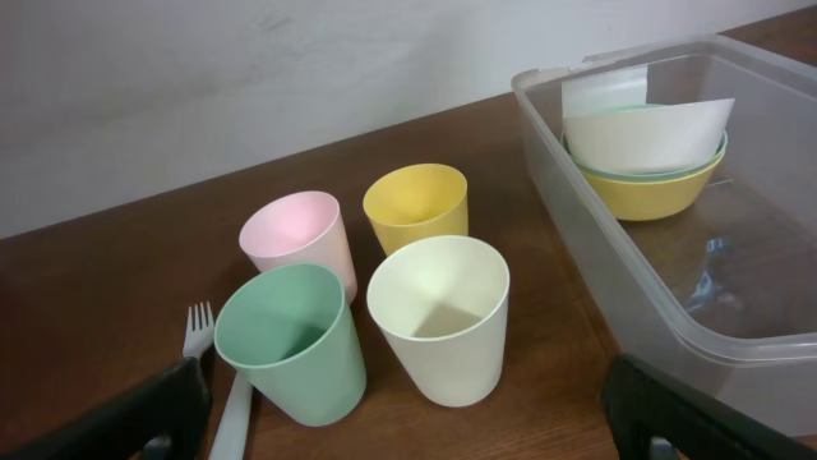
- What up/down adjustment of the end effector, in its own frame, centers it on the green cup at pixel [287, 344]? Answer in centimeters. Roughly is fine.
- Down: 13 centimeters
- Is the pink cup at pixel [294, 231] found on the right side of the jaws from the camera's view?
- Nope
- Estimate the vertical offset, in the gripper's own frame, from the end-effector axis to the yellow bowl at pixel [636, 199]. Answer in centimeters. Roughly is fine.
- Down: 5 centimeters
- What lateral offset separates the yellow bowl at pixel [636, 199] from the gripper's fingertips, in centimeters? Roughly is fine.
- Right: 18 centimeters
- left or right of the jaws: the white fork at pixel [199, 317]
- Left
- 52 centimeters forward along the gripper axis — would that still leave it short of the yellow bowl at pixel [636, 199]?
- Nope
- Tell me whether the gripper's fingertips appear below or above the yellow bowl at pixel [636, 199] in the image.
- Below
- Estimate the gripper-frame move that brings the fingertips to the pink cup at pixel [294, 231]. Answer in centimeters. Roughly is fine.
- Left: 10 centimeters; down: 8 centimeters; forward: 23 centimeters
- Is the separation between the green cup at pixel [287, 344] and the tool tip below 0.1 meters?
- Nope
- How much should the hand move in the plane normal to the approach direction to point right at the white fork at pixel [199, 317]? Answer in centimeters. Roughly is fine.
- Left: 19 centimeters; down: 16 centimeters
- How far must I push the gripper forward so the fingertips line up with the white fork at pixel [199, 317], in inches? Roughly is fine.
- Approx. 9 inches
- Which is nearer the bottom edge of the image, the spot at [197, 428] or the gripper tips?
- The spot at [197, 428]
